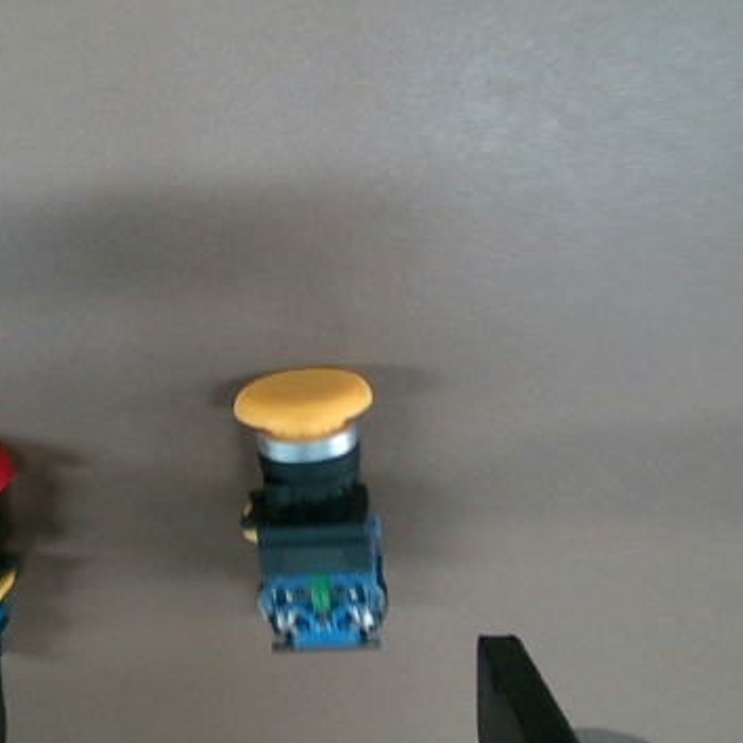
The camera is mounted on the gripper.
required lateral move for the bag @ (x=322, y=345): Not found
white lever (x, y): Can't see any white lever
jaw alignment to the yellow button @ (x=310, y=504): Right 1.6 cm and up 1.0 cm
